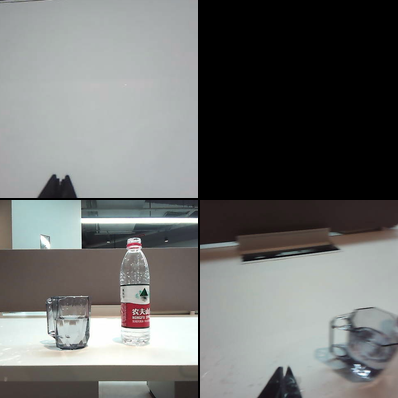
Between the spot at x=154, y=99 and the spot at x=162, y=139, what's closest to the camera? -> the spot at x=162, y=139
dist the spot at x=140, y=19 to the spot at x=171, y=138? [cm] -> 28.3 cm
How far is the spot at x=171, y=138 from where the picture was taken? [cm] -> 25.7 cm
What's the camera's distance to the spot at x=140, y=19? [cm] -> 47.0 cm
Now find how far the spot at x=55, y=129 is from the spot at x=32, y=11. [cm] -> 36.9 cm
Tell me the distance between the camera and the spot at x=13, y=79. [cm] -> 36.0 cm
